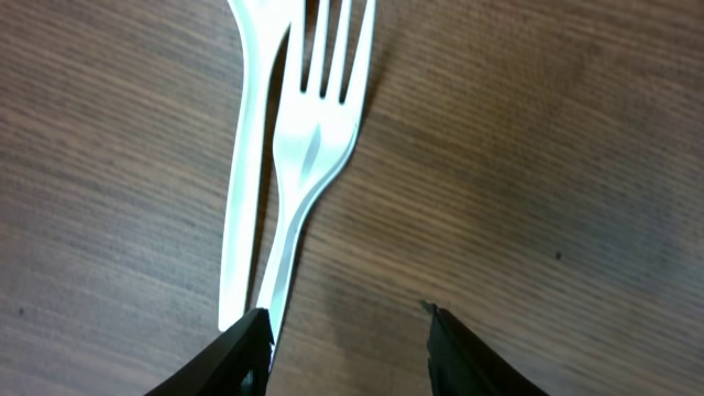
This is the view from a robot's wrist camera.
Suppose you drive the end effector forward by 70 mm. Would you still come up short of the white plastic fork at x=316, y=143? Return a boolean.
false

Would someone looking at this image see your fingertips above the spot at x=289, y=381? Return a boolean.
true

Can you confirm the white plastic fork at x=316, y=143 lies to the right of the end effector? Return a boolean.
false

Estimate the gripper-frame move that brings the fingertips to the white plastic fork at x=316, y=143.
11 mm left; 37 mm up; 42 mm forward

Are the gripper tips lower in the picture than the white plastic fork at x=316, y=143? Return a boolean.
true

